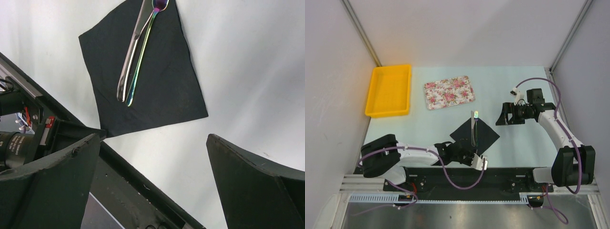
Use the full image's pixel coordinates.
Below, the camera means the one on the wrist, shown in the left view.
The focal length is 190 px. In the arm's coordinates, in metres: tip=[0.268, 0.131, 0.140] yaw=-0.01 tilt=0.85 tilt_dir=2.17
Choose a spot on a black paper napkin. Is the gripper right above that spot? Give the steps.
Black paper napkin: at (162, 86)
Spot straight below the gripper: (204, 110)
Gap right in the picture ≈ -0.065 m
Gap up in the picture ≈ 0.030 m
Picture right, in the arm's axes = (cos(yaw), sin(yaw)) = (cos(-0.01), sin(-0.01)) = (1.000, -0.010)
Picture up, in the arm's axes = (-sin(yaw), cos(yaw)) = (0.010, 1.000)
Move = gap right · picture right + gap up · picture up = -0.065 · (1.000, -0.010) + 0.030 · (0.010, 1.000) = (-0.065, 0.031) m
Target = tip + move = (0.268, 0.131) + (-0.065, 0.031) = (0.203, 0.162) m
Distance to move = √((-0.065)² + 0.031²) = 0.072 m
Lined up (within 0.02 m)? 0.072 ≥ 0.02, so no
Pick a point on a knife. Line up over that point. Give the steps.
Knife: at (129, 52)
Spot straight below the gripper: (204, 110)
Gap right in the picture ≈ -0.123 m
Gap up in the picture ≈ 0.082 m
Picture right, in the arm's axes = (cos(yaw), sin(yaw)) = (cos(-0.01), sin(-0.01)) = (1.000, -0.010)
Picture up, in the arm's axes = (-sin(yaw), cos(yaw)) = (0.010, 1.000)
Move = gap right · picture right + gap up · picture up = -0.123 · (1.000, -0.010) + 0.082 · (0.010, 1.000) = (-0.122, 0.083) m
Target = tip + move = (0.268, 0.131) + (-0.122, 0.083) = (0.146, 0.214) m
Distance to move = √((-0.122)² + 0.083²) = 0.148 m
Lined up before moving (within 0.02 m)? 0.148 ≥ 0.02, so no
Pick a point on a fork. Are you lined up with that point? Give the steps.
Fork: at (133, 86)
Spot straight below the gripper: (204, 110)
Gap right in the picture ≈ -0.119 m
Gap up in the picture ≈ 0.029 m
Picture right, in the arm's axes = (cos(yaw), sin(yaw)) = (cos(-0.01), sin(-0.01)) = (1.000, -0.010)
Picture up, in the arm's axes = (-sin(yaw), cos(yaw)) = (0.010, 1.000)
Move = gap right · picture right + gap up · picture up = -0.119 · (1.000, -0.010) + 0.029 · (0.010, 1.000) = (-0.119, 0.030) m
Target = tip + move = (0.268, 0.131) + (-0.119, 0.030) = (0.149, 0.161) m
Distance to move = √((-0.119)² + 0.030²) = 0.123 m
Lined up (within 0.02 m)? 0.123 ≥ 0.02, so no
